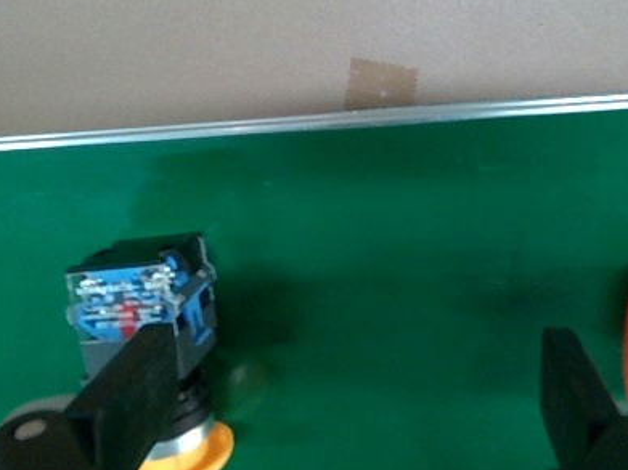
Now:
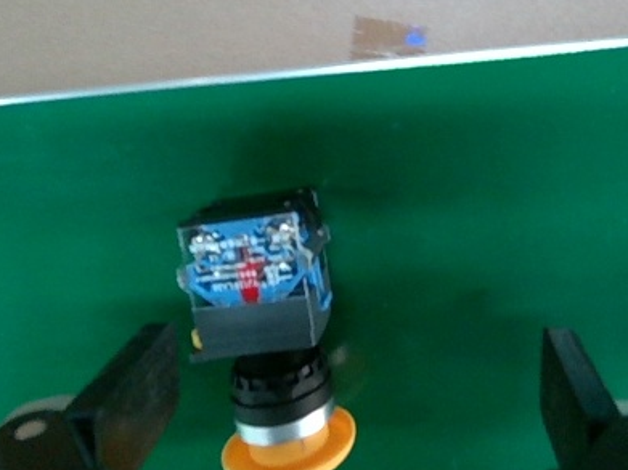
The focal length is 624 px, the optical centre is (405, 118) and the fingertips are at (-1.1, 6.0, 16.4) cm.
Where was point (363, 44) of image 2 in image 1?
[359, 82]
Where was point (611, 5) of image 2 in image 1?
[594, 51]
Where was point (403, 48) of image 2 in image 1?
[397, 87]
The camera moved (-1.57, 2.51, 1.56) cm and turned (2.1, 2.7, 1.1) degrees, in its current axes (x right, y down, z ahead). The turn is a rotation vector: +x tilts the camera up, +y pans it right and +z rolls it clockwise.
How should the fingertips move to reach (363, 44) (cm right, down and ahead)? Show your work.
In image 1: (359, 82)
Lens distortion: small
Corrected for the turn = (359, 82) rotated by (-2.1, -2.7, -1.1) degrees = (329, 106)
Parallax in y = 106 - 44 = 62 px
Pixels from centre = 106 - 118 = -12 px
Depth = (focal length * move down - pixels from centre * move ahead) / parallax = (624 * 2.51 - (-12) * 1.56) / 62 = (1566.24 - (-18.72)) / 62 = 1584.96 / 62 = 25.6 cm
Right of the camera = (x - centre x) * depth / focal length = (363 - 405) * 25.6 / 624 = -1.7 cm
Down from the camera = (y - centre y) * depth / focal length = (44 - 118) * 25.6 / 624 = -3.0 cm
Offset = (right, down, depth) - fingertips = (-1.7, -3.0, 25.6) - (-1.1, 6.0, 16.4) = (-0.6, -9.0, 9.2) cm
Between the fingers? no
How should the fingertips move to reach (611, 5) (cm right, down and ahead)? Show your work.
In image 1: (594, 51)
Lens distortion: small
Corrected for the turn = (594, 51) rotated by (-2.1, -2.7, -1.1) degrees = (561, 71)
Parallax in y = 71 - 5 = 66 px
Pixels from centre = 71 - 118 = -47 px
Depth = (focal length * move down - pixels from centre * move ahead) / parallax = (624 * 2.51 - (-47) * 1.56) / 66 = (1566.24 - (-73.32)) / 66 = 1639.56 / 66 = 24.8 cm
Right of the camera = (x - centre x) * depth / focal length = (611 - 405) * 24.8 / 624 = 8.2 cm
Down from the camera = (y - centre y) * depth / focal length = (5 - 118) * 24.8 / 624 = -4.5 cm
Offset = (right, down, depth) - fingertips = (8.2, -4.5, 24.8) - (-1.1, 6.0, 16.4) = (9.3, -10.5, 8.4) cm
Between the fingers? no
